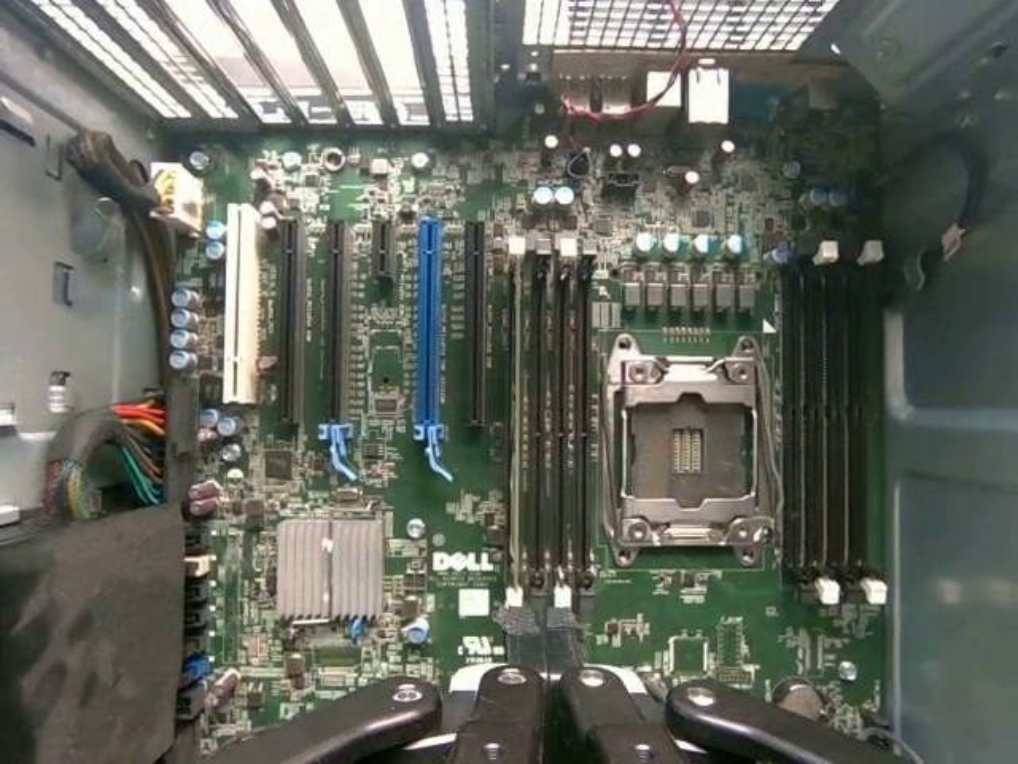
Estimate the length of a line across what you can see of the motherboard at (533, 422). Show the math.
True size ≈ 30.3 cm
Edges: (200, 433), (878, 412)
Size in the image = √((878 - 200)² + (433 - 412)²) = 678 px
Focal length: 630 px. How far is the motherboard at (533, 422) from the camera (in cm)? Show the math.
Distance from the camera = focal length × true size / size in the image = 630 × 30.3 / 678 = 28.2 cm
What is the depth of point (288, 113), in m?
0.27
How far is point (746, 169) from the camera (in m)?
0.29
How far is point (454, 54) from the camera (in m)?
0.22
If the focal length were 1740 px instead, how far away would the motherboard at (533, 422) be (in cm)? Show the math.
Distance from the camera = focal length × true size / size in the image = 1740 × 30.3 / 678 = 77.8 cm
